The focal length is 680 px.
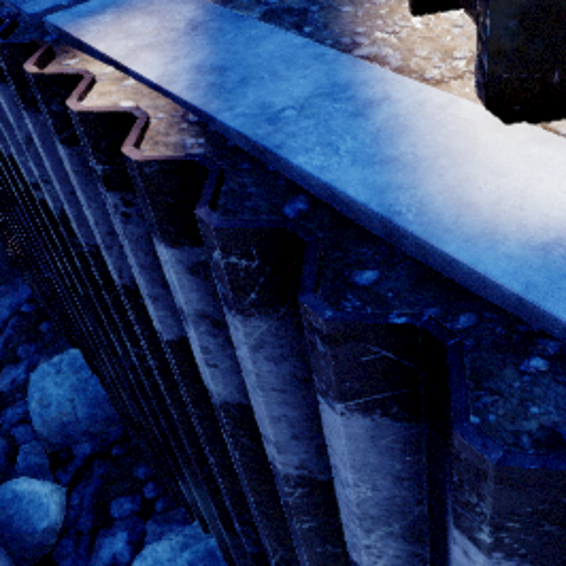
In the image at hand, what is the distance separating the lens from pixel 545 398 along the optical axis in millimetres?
1335

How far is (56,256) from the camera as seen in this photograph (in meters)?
5.67

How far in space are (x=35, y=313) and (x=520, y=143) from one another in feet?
34.4

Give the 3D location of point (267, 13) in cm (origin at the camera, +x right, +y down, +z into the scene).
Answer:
(-6, -121, 303)

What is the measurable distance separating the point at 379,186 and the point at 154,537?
709 cm

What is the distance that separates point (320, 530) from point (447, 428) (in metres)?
1.57

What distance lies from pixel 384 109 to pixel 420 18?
831mm

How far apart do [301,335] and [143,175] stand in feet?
2.41

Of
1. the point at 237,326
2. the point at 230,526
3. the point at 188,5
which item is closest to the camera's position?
the point at 237,326

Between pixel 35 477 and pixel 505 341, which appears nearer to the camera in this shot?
pixel 505 341

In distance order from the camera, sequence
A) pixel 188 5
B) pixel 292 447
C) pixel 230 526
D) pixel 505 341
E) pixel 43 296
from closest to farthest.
pixel 505 341 → pixel 292 447 → pixel 188 5 → pixel 230 526 → pixel 43 296

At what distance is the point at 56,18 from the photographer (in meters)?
3.31

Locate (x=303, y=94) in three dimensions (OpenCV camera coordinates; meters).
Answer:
(0.08, -0.66, 2.34)

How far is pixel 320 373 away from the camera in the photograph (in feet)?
5.70

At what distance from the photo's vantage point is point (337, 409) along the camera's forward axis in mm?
1768

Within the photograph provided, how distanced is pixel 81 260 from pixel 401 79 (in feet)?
9.63

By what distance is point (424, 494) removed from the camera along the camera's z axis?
6.40 ft

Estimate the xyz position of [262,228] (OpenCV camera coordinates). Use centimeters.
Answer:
(-5, -15, 184)

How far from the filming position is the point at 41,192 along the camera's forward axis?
15.5ft

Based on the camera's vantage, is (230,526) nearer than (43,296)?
Yes

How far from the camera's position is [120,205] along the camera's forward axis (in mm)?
2818

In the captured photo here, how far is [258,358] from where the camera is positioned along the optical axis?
2226 mm

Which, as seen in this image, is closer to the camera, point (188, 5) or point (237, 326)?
point (237, 326)
